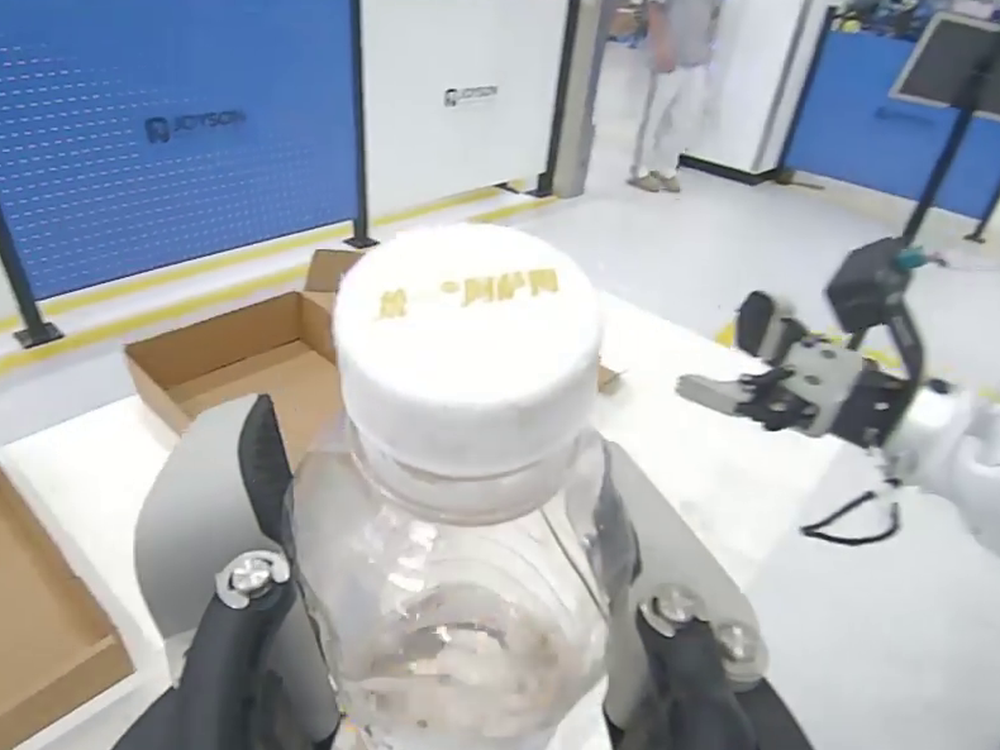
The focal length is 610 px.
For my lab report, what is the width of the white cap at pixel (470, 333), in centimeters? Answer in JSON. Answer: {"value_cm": 3.5}
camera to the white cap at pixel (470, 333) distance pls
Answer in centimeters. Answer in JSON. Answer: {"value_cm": 8.1}
